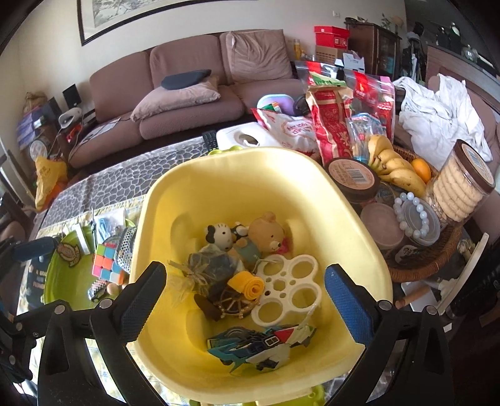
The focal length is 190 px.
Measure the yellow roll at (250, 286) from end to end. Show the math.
Physical span: about 4.0 cm
Opposite edges: (235, 274), (261, 295)
Span in pixels = sqrt((261 - 235)^2 + (295 - 274)^2) = 33 px
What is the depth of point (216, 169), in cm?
25.6
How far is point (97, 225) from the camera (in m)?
0.319
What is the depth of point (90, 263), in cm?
31.1
